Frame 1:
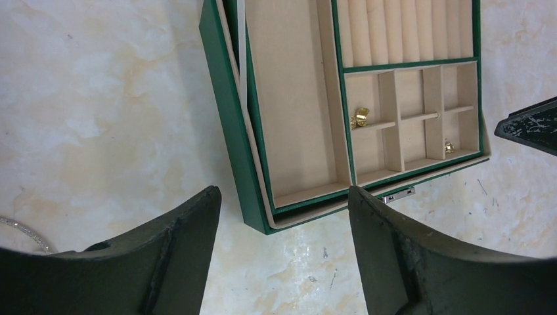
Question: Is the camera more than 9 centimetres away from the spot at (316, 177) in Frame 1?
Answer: yes

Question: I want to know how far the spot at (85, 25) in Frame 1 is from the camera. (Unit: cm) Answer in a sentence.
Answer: The camera is 20.8 centimetres from the spot at (85, 25) in Frame 1.

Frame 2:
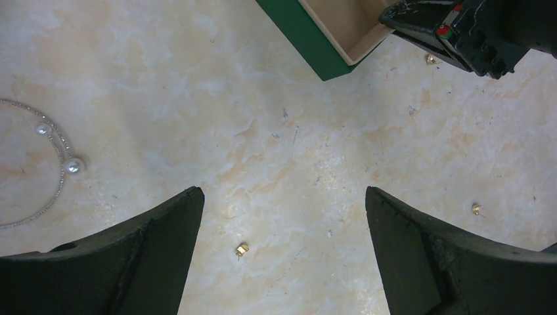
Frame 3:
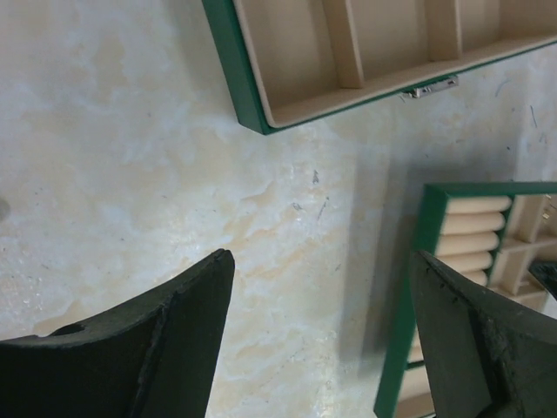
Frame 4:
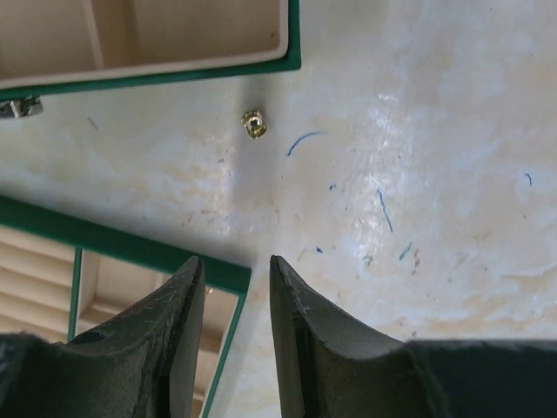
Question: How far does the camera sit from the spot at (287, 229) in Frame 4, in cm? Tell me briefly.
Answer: About 19.9 centimetres from the camera.

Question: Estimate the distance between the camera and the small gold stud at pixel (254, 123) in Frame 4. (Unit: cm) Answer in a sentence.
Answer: Its depth is about 17.7 centimetres.

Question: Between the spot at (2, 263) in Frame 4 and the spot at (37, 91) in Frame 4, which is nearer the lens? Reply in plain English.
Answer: The spot at (37, 91) in Frame 4, by the look of it.

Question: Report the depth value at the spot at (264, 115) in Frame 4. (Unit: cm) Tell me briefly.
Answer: Estimated at 17.8 centimetres.

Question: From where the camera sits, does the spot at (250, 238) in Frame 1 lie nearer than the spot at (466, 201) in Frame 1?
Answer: yes

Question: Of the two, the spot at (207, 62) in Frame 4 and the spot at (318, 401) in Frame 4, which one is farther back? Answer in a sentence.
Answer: The spot at (207, 62) in Frame 4 is the farther one.

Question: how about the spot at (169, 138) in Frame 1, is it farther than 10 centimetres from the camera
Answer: yes

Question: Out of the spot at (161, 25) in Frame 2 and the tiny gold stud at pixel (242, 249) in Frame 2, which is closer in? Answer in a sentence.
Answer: The spot at (161, 25) in Frame 2 sits closer.

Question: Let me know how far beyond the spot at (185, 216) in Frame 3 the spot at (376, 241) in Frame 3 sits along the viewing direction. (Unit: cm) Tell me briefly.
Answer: Approximately 5.6 centimetres.

